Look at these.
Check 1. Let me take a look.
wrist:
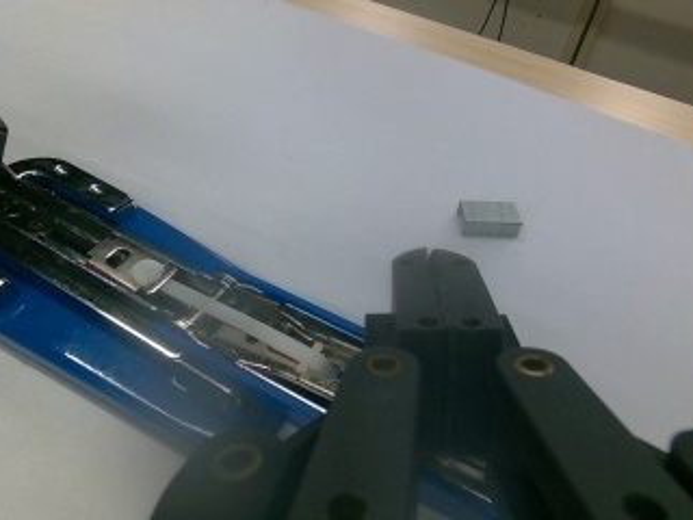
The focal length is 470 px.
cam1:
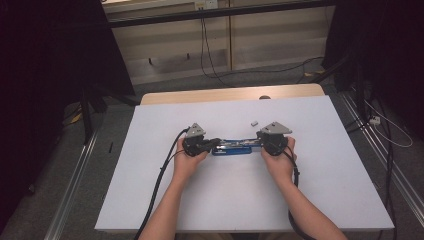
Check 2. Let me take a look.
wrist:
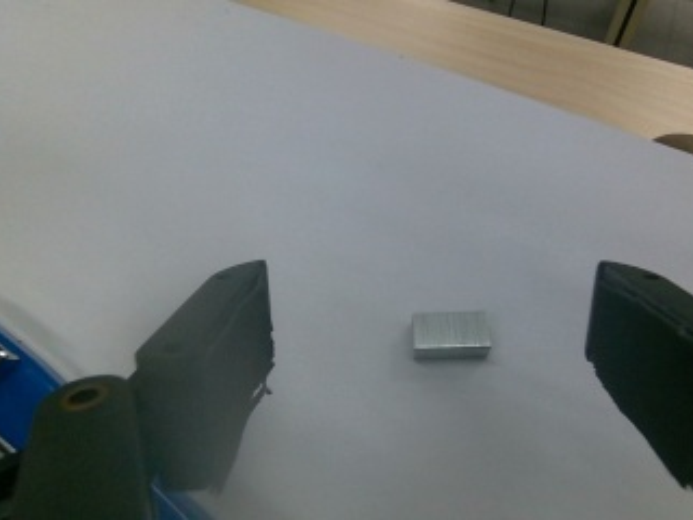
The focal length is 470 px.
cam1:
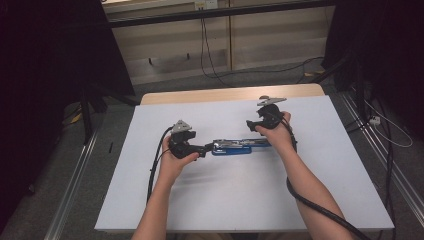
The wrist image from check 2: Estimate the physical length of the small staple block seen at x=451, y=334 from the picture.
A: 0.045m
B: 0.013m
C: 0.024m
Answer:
C
